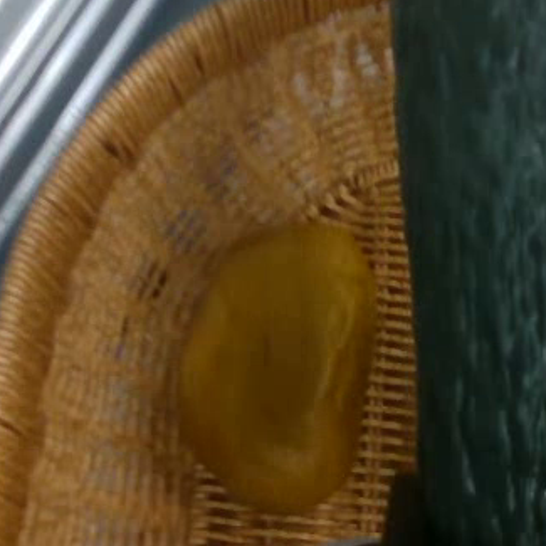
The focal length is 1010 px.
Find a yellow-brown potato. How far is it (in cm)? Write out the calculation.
Location: (278, 357)
Edge pixels: (254, 506), (296, 227)
Span in the image = √((296 − 254)² + (506 − 227)²) = 282 px
Physical span ≈ 8.4 cm
Depth = focal length × physical span / span in the image = 1010 × 8.4 / 282 = 30.1 cm
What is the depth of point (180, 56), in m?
0.311
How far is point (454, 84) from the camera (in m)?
0.142
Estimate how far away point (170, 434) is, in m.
0.321
